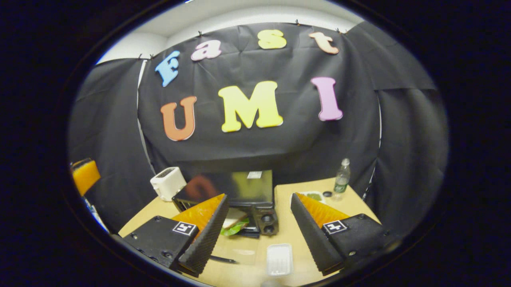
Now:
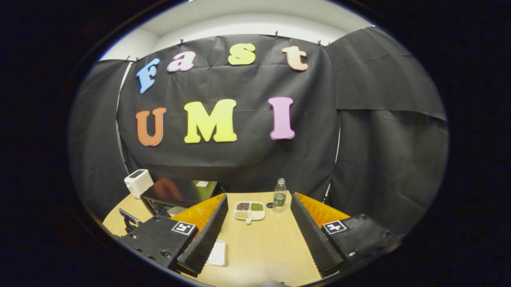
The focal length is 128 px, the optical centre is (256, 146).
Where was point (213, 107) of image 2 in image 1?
[252, 90]
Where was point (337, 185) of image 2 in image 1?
[383, 168]
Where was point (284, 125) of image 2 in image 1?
[332, 105]
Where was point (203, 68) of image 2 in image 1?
[233, 54]
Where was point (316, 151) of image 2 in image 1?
[362, 133]
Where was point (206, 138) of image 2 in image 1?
[248, 125]
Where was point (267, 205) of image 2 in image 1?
[324, 194]
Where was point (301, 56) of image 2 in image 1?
[328, 41]
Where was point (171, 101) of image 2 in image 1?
[201, 89]
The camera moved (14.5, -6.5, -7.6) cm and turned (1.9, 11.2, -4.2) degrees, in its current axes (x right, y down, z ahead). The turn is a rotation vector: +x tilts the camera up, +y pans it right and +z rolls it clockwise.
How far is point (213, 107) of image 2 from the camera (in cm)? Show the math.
Match in image 1: (252, 90)
Lens distortion: too large to triangulate
Depth ≈ 72.8 cm
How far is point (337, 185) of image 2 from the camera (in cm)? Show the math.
Match in image 1: (383, 168)
Lens distortion: too large to triangulate
Depth ≈ 75.4 cm
